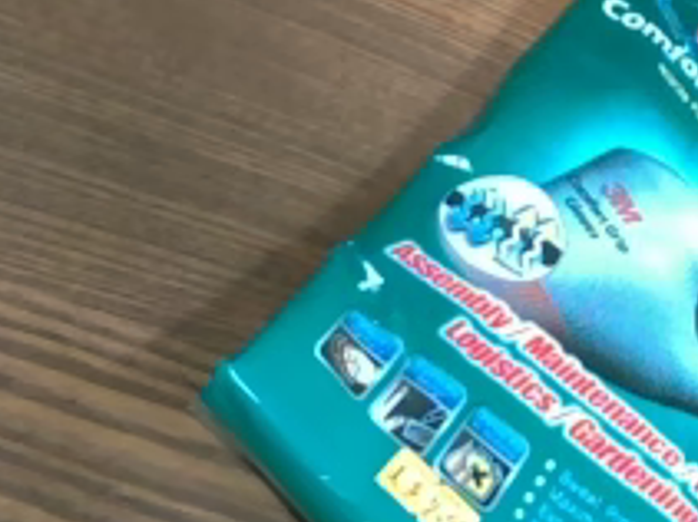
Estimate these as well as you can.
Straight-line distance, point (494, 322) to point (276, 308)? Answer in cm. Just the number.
5.2

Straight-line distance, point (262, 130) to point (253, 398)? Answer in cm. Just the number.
8.3

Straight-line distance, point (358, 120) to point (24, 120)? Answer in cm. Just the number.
8.9

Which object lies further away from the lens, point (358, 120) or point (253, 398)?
point (358, 120)

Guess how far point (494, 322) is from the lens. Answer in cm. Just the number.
24.4

